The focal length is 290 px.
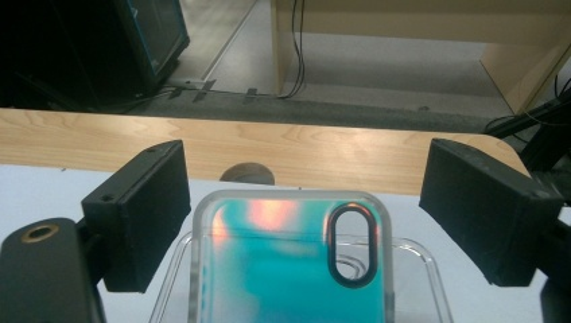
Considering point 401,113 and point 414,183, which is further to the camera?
point 401,113

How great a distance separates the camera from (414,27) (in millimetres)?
1274

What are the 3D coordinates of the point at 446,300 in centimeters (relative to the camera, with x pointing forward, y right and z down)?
(17.0, 9.4, 8.2)

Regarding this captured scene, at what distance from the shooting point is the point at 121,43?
1.238 metres

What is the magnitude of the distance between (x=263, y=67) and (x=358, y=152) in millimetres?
1609

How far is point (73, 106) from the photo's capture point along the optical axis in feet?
4.040

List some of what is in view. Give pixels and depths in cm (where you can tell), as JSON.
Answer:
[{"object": "small round grey knob", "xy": [245, 174], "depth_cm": 26.8}, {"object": "clear plastic tray", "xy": [432, 269]}, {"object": "teal iridescent phone case", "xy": [290, 263]}]

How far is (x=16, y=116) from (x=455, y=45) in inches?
93.10

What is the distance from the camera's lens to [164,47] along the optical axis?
1600 mm

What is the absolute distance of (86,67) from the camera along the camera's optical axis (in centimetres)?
121.8

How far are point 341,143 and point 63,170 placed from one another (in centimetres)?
25.3

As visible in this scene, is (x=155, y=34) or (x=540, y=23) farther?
(x=155, y=34)

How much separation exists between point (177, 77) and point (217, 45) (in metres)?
0.456

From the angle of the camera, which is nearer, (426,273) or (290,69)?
(426,273)

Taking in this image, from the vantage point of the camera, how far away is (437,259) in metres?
0.190

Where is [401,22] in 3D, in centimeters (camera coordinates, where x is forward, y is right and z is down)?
(126.4, 50.8, -60.4)

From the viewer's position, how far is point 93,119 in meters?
0.335

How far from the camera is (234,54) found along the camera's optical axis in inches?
75.19
